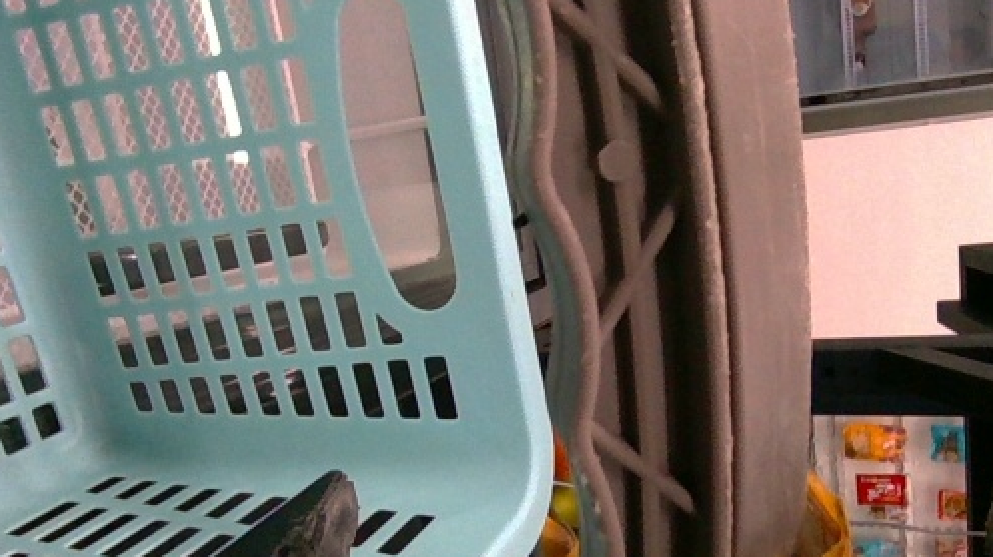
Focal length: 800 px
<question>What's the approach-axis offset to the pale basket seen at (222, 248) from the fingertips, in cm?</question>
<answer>Roughly 19.9 cm.</answer>
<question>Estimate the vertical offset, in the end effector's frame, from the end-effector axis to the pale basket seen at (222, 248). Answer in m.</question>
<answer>It's 0.052 m down.</answer>
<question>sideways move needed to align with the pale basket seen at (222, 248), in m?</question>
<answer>Something like 0.151 m left.</answer>
